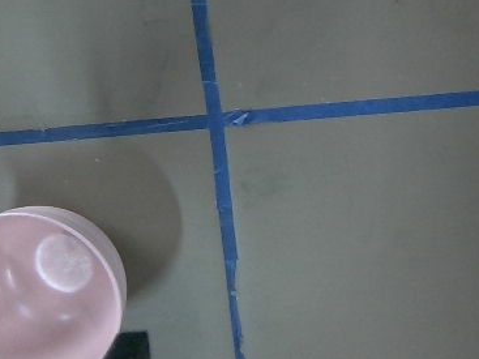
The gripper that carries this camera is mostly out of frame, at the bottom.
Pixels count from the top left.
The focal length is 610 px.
Input: How much approach distance remains between the fingertips and the bowl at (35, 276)?
A. 269 mm
B. 1639 mm
C. 897 mm
D. 491 mm
Output: A
Input: By how much, and which way, is the bowl off to the side of the gripper?
A. left 195 mm
B. right 195 mm
Output: A
